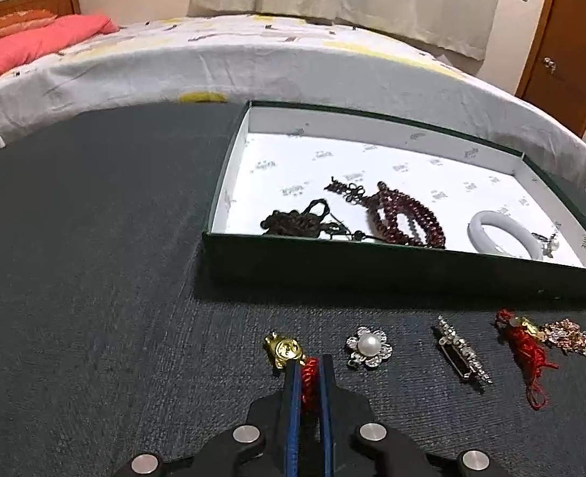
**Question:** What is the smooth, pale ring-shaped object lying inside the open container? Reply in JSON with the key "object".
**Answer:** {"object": "bangle"}

**Question:** Checking: how far is the pearl flower brooch @ <369, 348> from my camera right now? (Unit: millimetres) Answer in a sentence.
**Answer:** The camera is 139 millimetres from the pearl flower brooch @ <369, 348>.

**Question:** Estimate the distance that separates the crystal bar brooch @ <462, 357> and the green box @ <414, 274>. (Unit: millimetres) Tell me briefly.
**Answer:** Around 50 millimetres, point to point.

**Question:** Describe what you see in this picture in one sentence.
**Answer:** Your gripper is at a gold charm with a red cord on a dark surface, beside other small pieces of jewelry and in front of an open box holding beads and a white bangle, with a bed in the background.

**Question:** Compared with the green box @ <414, 274>, is the crystal bar brooch @ <462, 357> closer to the camera?
**Answer:** yes

**Question:** Nearer to camera: point <330, 462>, or point <184, 234>? Tell me briefly.
**Answer:** Closer: point <330, 462>

